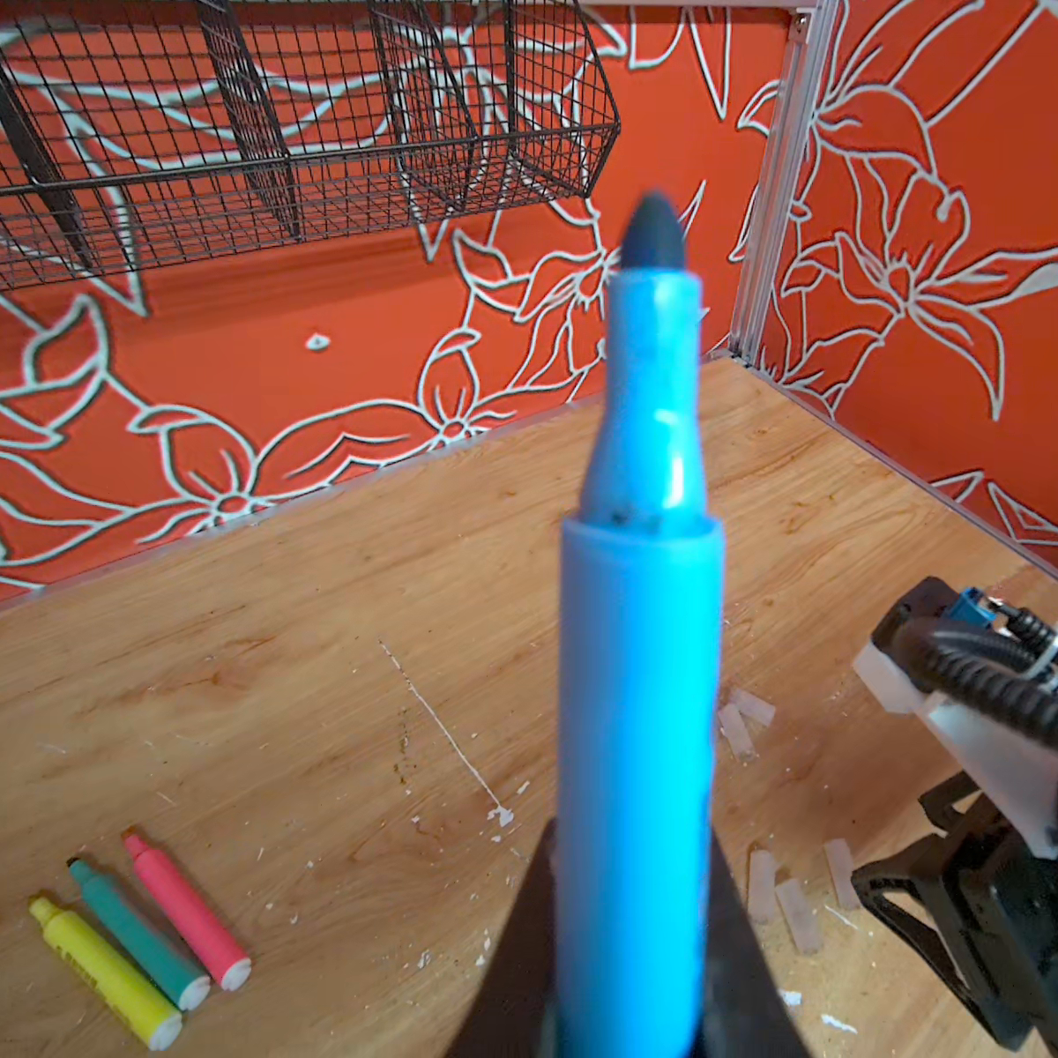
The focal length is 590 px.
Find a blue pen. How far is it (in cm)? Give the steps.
Location: (655, 989)
Edge pixels: (560, 624), (719, 628)
Span in the image = √((719 − 560)² + (628 − 624)²) = 159 px
Real span ≈ 1.5 cm
Depth = focal length × real span ÷ span in the image = 590 × 1.5 ÷ 159 = 5.6 cm
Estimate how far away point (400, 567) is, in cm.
54.2
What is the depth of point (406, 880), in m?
0.365
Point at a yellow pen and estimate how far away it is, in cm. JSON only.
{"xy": [102, 967], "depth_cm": 31.7}
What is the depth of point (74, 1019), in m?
0.312
